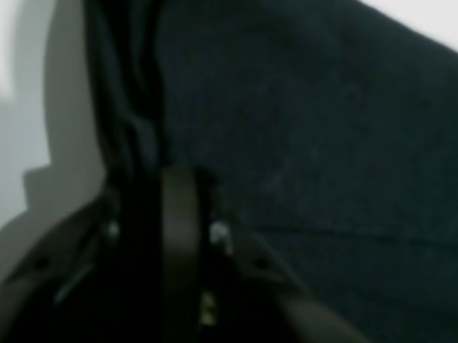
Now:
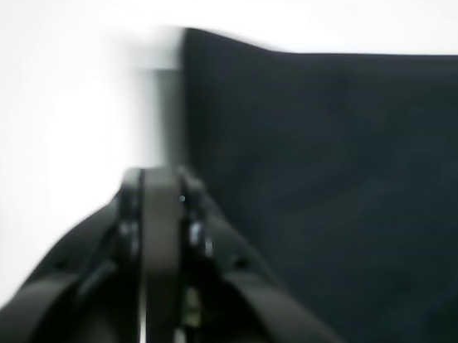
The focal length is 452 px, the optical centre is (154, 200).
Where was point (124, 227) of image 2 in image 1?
on the gripper
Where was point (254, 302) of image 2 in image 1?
on the gripper
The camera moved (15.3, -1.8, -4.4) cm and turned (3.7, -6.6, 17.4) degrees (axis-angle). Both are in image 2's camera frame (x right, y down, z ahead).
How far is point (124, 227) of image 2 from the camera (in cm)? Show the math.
Match in image 1: it moves with the camera, so can't triangulate
Estimated depth ≈ 9.6 cm
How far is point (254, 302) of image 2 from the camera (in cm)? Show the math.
Match in image 1: it moves with the camera, so can't triangulate
Estimated depth ≈ 7.6 cm
